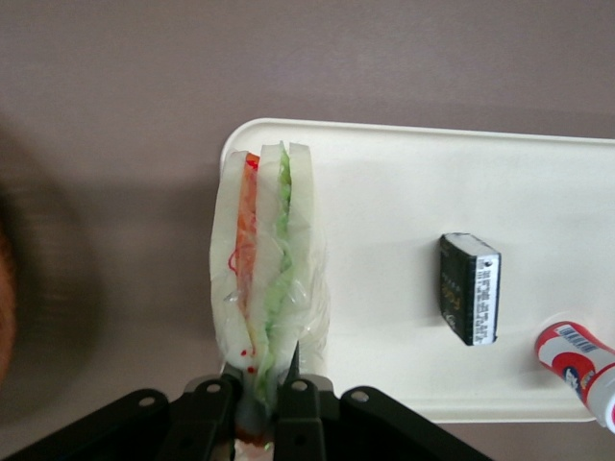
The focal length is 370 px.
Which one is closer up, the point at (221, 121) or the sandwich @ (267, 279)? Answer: That's the sandwich @ (267, 279).
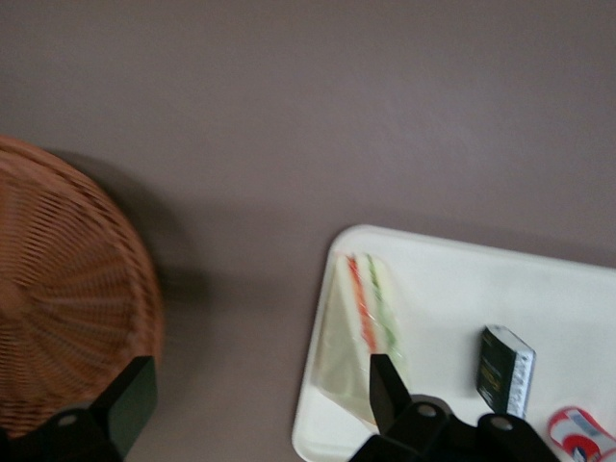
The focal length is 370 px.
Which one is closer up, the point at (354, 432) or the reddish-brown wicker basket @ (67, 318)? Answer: That's the reddish-brown wicker basket @ (67, 318).
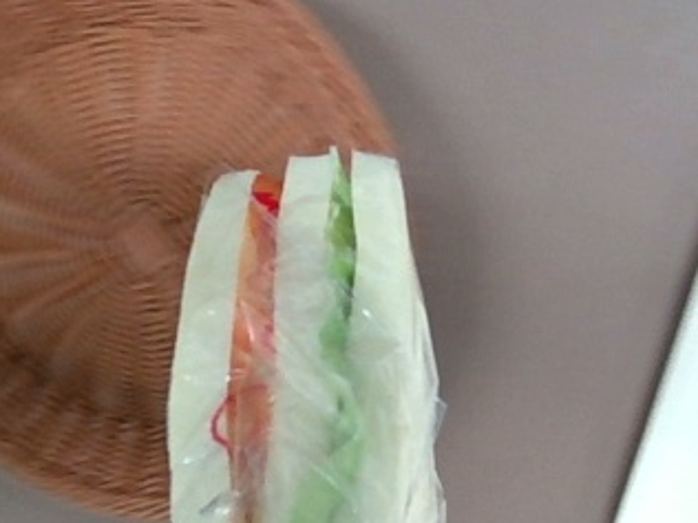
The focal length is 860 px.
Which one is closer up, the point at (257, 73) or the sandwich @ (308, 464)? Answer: That's the sandwich @ (308, 464).
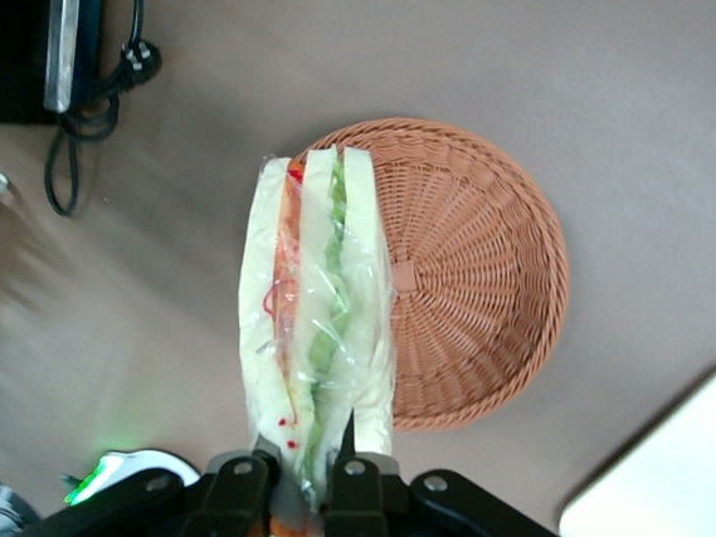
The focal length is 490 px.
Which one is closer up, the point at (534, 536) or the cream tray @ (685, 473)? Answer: That's the point at (534, 536).
